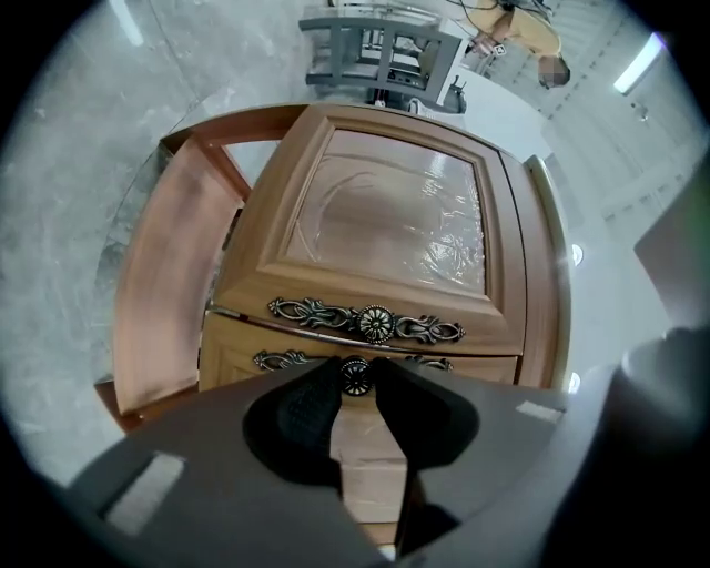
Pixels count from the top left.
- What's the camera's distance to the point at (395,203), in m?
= 0.138
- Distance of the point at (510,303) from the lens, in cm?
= 11.6
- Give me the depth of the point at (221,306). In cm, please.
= 11.1
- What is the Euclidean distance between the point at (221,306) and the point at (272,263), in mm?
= 56
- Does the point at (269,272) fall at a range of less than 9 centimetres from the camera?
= no
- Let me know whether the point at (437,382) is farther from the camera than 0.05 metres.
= yes
